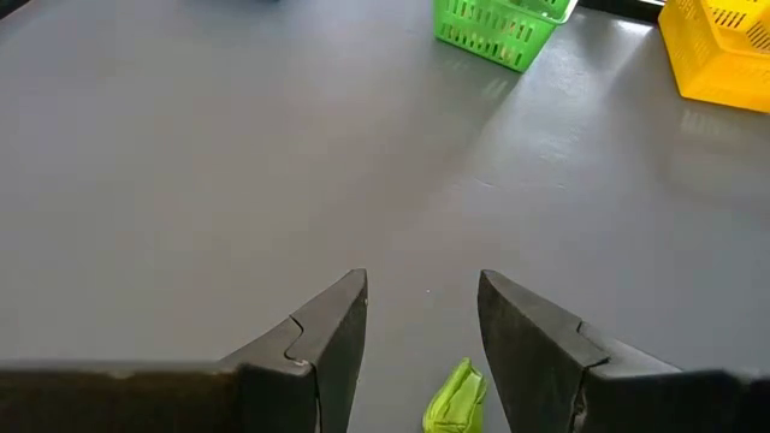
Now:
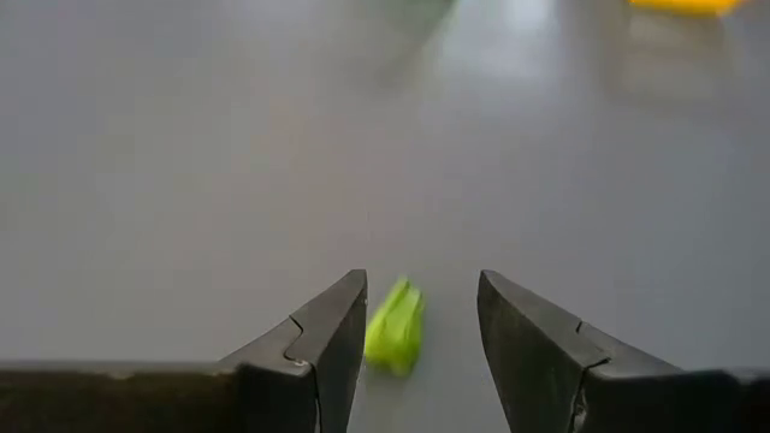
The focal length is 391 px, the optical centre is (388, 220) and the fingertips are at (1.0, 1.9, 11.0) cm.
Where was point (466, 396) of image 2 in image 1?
out of view
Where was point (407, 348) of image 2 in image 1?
[469, 429]
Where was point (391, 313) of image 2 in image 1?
[455, 394]
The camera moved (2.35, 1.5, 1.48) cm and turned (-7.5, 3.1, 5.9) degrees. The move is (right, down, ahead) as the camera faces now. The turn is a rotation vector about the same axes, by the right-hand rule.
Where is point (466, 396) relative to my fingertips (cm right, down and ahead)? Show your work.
Same point in image 1: out of view, so can't triangulate
Depth by eye ≈ 16.5 cm
Right of the camera = (x - centre x) · depth / focal length = (466 - 388) · 16.5 / 391 = 3.3 cm
Down from the camera = (y - centre y) · depth / focal length = (396 - 220) · 16.5 / 391 = 7.4 cm
From the fingertips = (right, down, depth) - fingertips = (3.3, 7.4, 16.5) - (1.0, 1.9, 11.0) = (2.3, 5.5, 5.5) cm
If I closed now, would that point be between the fingertips? no
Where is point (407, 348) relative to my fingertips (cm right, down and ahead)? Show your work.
Same point in image 1: (469, 429)
Lens distortion: small
With the camera's turn undone = (469, 429) rotated by (7.5, -3.1, -5.9) degrees = (460, 358)
Shift in x = 460 - 407 = 53 px
Pixels from centre = 460 - 388 = 72 px
Depth = (focal length · move right - pixels from centre · move ahead) / shift = (391 · 2.35 - 72 · 1.48) / 53 = (918.85 - 106.56) / 53 = 812.29 / 53 = 15.3 cm
Right of the camera = (x - centre x) · depth / focal length = (407 - 388) · 15.3 / 391 = 0.7 cm
Down from the camera = (y - centre y) · depth / focal length = (348 - 220) · 15.3 / 391 = 5.0 cm
From the fingertips = (right, down, depth) - fingertips = (0.7, 5.0, 15.3) - (1.0, 1.9, 11.0) = (-0.3, 3.1, 4.3) cm
If I closed now, would that point be between the fingertips? no
